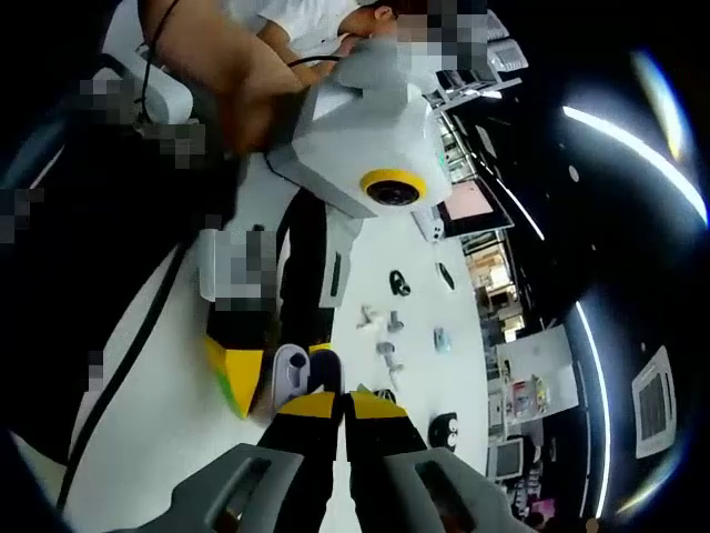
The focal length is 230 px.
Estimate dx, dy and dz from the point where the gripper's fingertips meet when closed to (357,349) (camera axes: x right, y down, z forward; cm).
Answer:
(-0.1, 0.9, 8.9)

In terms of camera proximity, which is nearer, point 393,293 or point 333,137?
point 333,137

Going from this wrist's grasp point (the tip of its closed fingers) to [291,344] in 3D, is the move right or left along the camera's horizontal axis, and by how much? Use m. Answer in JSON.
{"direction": "left", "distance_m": 0.039}

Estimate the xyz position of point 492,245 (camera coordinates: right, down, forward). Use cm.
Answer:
(378.0, -93.0, 520.7)

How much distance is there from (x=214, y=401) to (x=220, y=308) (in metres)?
0.06

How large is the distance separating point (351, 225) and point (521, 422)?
158.85 inches

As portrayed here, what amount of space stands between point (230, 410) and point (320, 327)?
0.07 meters

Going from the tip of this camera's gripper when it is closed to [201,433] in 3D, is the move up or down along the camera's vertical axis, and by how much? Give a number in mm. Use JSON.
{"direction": "down", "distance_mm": 25}

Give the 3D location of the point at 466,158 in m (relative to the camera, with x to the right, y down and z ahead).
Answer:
(3.154, -3.251, 4.958)

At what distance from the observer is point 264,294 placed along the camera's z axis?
0.10 meters

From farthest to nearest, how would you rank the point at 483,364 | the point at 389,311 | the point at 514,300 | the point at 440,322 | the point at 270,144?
the point at 514,300 > the point at 483,364 > the point at 440,322 > the point at 389,311 > the point at 270,144

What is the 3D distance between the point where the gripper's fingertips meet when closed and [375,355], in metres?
0.11

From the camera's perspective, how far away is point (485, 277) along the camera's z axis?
17.079 feet

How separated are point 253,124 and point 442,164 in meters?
0.09

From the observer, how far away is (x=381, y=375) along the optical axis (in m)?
0.23

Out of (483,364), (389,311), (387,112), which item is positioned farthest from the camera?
(483,364)

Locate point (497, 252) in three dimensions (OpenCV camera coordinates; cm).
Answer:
(386.7, -74.5, 508.0)

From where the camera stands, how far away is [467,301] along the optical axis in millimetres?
923

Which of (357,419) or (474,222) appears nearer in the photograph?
(357,419)

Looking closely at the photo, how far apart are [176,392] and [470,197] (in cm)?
88.9

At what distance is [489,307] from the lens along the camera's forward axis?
4943 millimetres

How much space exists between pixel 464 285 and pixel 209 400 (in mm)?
1056

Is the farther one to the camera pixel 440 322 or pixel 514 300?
pixel 514 300

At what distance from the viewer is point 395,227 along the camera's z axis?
1.378 feet

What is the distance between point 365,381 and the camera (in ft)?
0.69

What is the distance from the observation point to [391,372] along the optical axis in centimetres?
24.7

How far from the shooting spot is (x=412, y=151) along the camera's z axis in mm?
68
